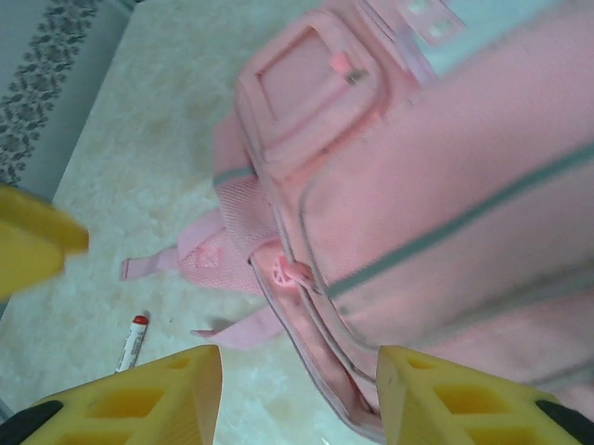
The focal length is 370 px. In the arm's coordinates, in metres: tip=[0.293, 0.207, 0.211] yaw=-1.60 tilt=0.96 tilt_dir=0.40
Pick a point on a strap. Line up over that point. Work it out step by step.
Strap: pixel (261, 326)
Spot straight below the gripper: (417, 369)
Offset right in the picture ≈ -0.145 m
Offset up in the picture ≈ 0.039 m
Picture right, in the arm's axes = (cos(yaw), sin(yaw)) = (cos(-1.60), sin(-1.60)) = (-0.029, -1.000)
Picture up, in the arm's axes = (-sin(yaw), cos(yaw)) = (1.000, -0.029)
Move = offset right × picture right + offset up × picture up = -0.145 × (-0.029, -1.000) + 0.039 × (1.000, -0.029) = (0.043, 0.144) m
New position = tip + move = (0.293, 0.207) + (0.043, 0.144) = (0.336, 0.351) m
Length of the move = √(0.043² + 0.144²) = 0.150 m
Already lined up (within 0.02 m)? 0.150 ≥ 0.02, so no
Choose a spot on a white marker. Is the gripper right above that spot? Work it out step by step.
White marker: pixel (139, 324)
Spot straight below the gripper: (417, 369)
Offset right in the picture ≈ -0.312 m
Offset up in the picture ≈ 0.051 m
Picture right, in the arm's axes = (cos(yaw), sin(yaw)) = (cos(-1.60), sin(-1.60)) = (-0.029, -1.000)
Picture up, in the arm's axes = (-sin(yaw), cos(yaw)) = (1.000, -0.029)
Move = offset right × picture right + offset up × picture up = -0.312 × (-0.029, -1.000) + 0.051 × (1.000, -0.029) = (0.060, 0.311) m
New position = tip + move = (0.293, 0.207) + (0.060, 0.311) = (0.353, 0.518) m
Length of the move = √(0.060² + 0.311²) = 0.317 m
Lined up (within 0.02 m)? 0.317 ≥ 0.02, so no
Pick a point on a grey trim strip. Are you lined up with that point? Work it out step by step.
Grey trim strip: pixel (580, 157)
Spot straight below the gripper: (417, 369)
Offset right in the picture ≈ 0.093 m
Offset up in the picture ≈ 0.096 m
Picture right, in the arm's axes = (cos(yaw), sin(yaw)) = (cos(-1.60), sin(-1.60)) = (-0.029, -1.000)
Picture up, in the arm's axes = (-sin(yaw), cos(yaw)) = (1.000, -0.029)
Move = offset right × picture right + offset up × picture up = 0.093 × (-0.029, -1.000) + 0.096 × (1.000, -0.029) = (0.093, -0.096) m
New position = tip + move = (0.293, 0.207) + (0.093, -0.096) = (0.386, 0.111) m
Length of the move = √(0.093² + (-0.096)²) = 0.134 m
Lined up (within 0.02 m)? 0.134 ≥ 0.02, so no
